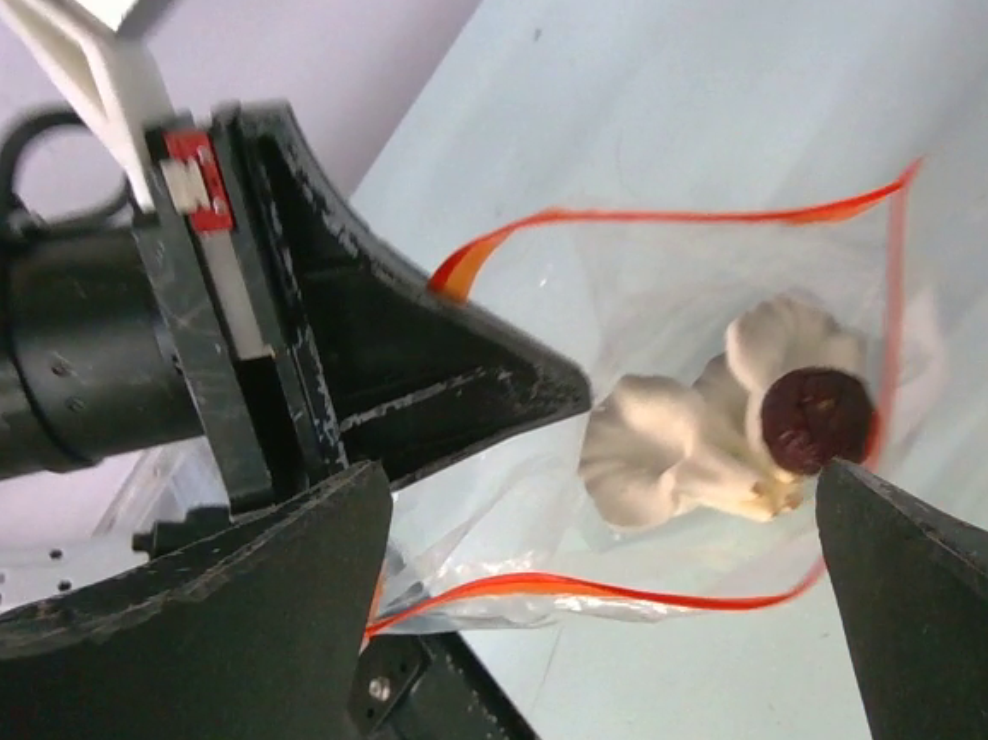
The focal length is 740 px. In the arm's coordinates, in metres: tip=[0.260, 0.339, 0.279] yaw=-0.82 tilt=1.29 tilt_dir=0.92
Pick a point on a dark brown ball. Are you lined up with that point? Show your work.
Dark brown ball: pixel (817, 409)
Spot straight below the gripper: (878, 590)
Offset right in the picture ≈ 0.000 m
Offset up in the picture ≈ 0.069 m
Picture right, in the arm's axes = (cos(yaw), sin(yaw)) = (cos(-0.82), sin(-0.82)) = (0.682, -0.731)
Picture up, in the arm's axes = (-sin(yaw), cos(yaw)) = (0.731, 0.682)
Move = offset right * picture right + offset up * picture up = 0.000 * (0.682, -0.731) + 0.069 * (0.731, 0.682) = (0.050, 0.047) m
Goal = tip + move = (0.260, 0.339) + (0.050, 0.047) = (0.310, 0.386) m
Distance to move = sqrt(0.050^2 + 0.047^2) = 0.069 m
Lined up (within 0.02 m)? 0.069 >= 0.02, so no
